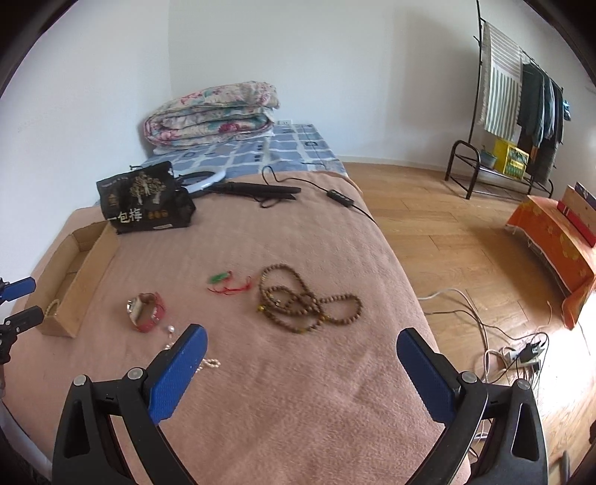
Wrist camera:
- z offset point x=425, y=178 from point x=186, y=350: 143 cm
- point x=268, y=98 observed depth: 93 cm
- point x=189, y=339 vs point x=111, y=263 nearer: Point x=189, y=339
- more distant: point x=335, y=91 or point x=238, y=297: Point x=335, y=91
- estimated 3D distance, point x=425, y=178 to point x=111, y=263: 190 cm
- range point x=268, y=98 to point x=189, y=339: 119 cm
- est. distance point x=335, y=91 to point x=186, y=350: 174 cm
